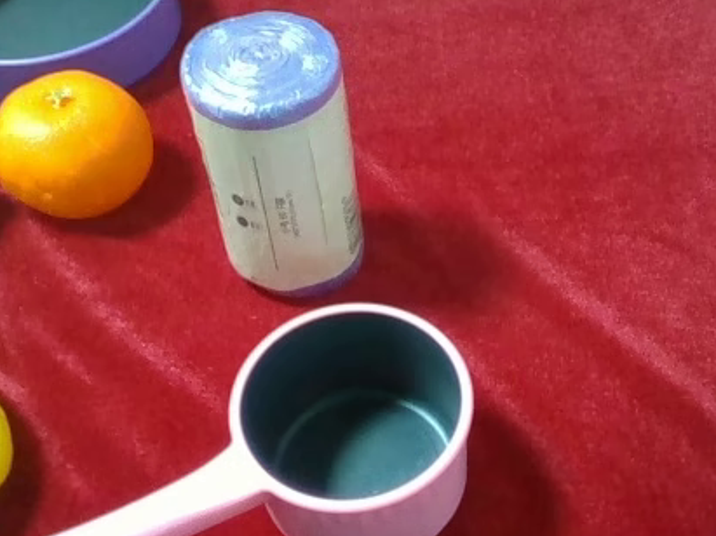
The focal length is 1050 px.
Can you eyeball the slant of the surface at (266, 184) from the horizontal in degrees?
About 90 degrees.
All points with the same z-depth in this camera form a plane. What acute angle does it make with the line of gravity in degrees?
About 49 degrees.
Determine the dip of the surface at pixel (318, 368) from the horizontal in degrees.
About 87 degrees.
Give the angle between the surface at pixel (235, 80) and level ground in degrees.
About 4 degrees.
